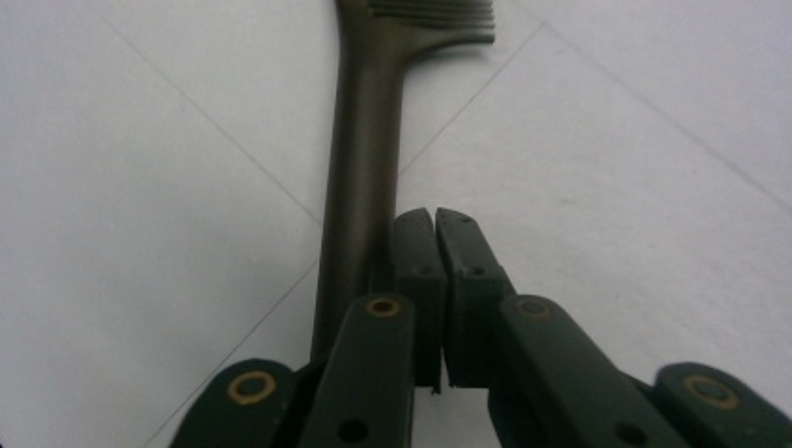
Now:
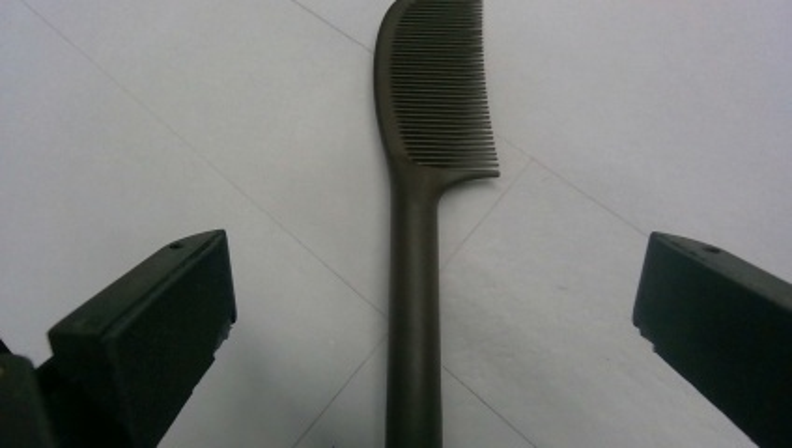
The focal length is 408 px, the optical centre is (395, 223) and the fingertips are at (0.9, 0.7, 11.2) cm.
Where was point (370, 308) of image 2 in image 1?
[306, 217]
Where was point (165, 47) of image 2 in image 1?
out of view
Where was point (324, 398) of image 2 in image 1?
[242, 328]
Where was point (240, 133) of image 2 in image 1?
out of view
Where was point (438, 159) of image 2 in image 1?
[410, 15]
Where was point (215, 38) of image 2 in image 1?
out of view
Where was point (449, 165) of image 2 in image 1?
[425, 23]
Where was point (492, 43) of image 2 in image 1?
out of view
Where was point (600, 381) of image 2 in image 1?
[605, 324]
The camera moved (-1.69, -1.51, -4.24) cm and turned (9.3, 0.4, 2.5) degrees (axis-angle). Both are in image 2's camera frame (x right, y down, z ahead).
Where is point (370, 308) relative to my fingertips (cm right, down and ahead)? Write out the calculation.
Same point in image 1: (306, 217)
Lens distortion: small
With the camera's turn undone = (306, 217) rotated by (-9.3, -0.4, -2.5) degrees = (303, 288)
Parallax in x = 303 - 370 = -67 px
Pixels from centre = 303 - 395 = -92 px
Depth = (focal length · move right - pixels from centre · move ahead) / parallax = (408 · (-1.69) - (-92) · (-4.24)) / (-67) = (-689.52 - 390.08) / (-67) = -1079.6 / (-67) = 16.1 cm
Right of the camera = (x - centre x) · depth / focal length = (370 - 395) · 16.1 / 408 = -1.0 cm
Down from the camera = (y - centre y) · depth / focal length = (308 - 223) · 16.1 / 408 = 3.4 cm
Offset = (right, down, depth) - fingertips = (-1.0, 3.4, 16.1) - (0.9, 0.7, 11.2) = (-1.9, 2.7, 4.9) cm
Between the fingers? no
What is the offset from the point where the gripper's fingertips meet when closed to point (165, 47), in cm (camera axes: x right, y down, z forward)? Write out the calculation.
Same point in image 1: out of view, so can't triangulate
Depth ≈ 20.8 cm
Right of the camera ≈ -11.9 cm
Down from the camera ≈ -9.1 cm
Offset = (right, down, depth) - fingertips = (-11.9, -9.1, 20.8) - (0.9, 0.7, 11.2) = (-12.8, -9.8, 9.6) cm
Between the fingers? no
